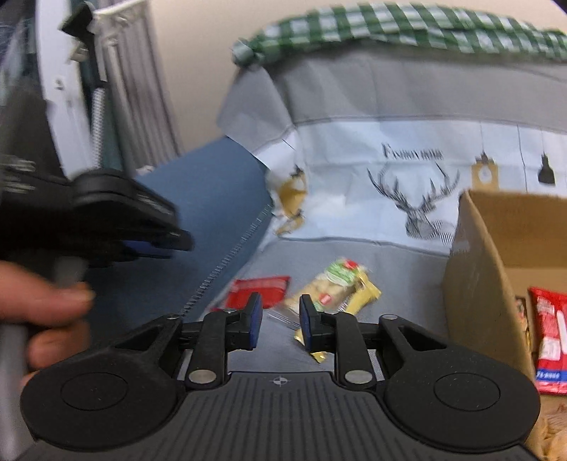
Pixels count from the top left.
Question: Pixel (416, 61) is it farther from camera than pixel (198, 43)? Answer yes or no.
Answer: no

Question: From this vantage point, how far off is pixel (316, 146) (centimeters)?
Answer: 50.1 cm

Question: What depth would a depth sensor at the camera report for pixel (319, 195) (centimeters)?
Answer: 50.6 cm

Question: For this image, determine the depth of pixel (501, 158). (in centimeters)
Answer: 38.6 cm

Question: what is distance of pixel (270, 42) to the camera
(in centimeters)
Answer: 42.8 cm

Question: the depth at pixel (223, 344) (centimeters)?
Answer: 7.4 cm

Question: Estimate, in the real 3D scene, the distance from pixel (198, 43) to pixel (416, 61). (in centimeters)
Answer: 63.9 cm

